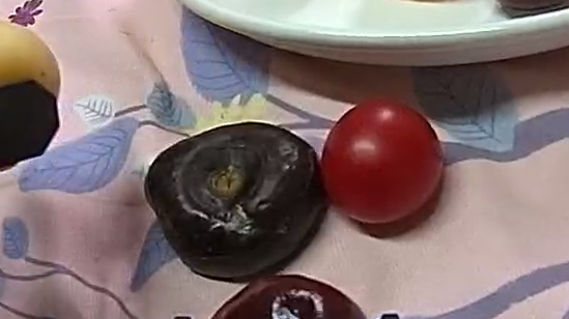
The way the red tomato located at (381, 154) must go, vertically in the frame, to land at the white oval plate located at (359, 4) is up.
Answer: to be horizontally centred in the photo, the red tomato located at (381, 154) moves left.
